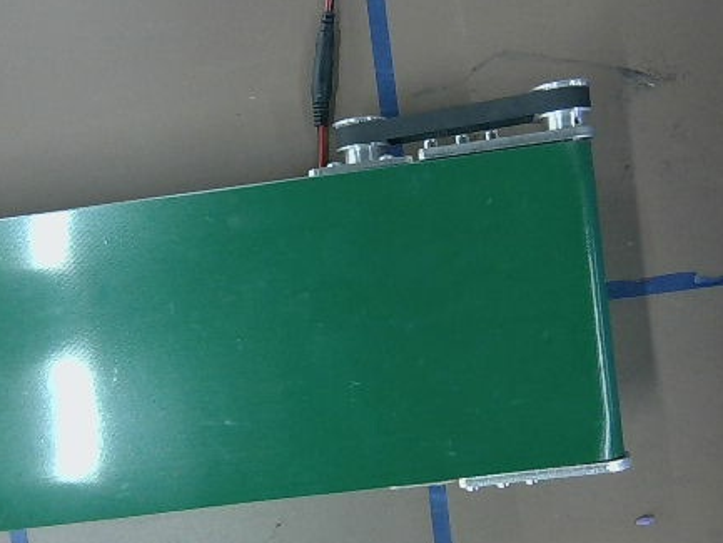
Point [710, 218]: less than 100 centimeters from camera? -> Yes.
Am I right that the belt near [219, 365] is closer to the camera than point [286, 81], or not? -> Yes.
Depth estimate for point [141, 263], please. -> ~36.7 centimeters.
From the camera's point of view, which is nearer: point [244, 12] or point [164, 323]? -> Point [164, 323].
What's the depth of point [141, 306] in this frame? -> ~36.8 centimeters.
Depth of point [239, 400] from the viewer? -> ~36.5 centimeters.
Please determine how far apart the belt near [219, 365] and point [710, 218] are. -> ~27.0 centimeters.
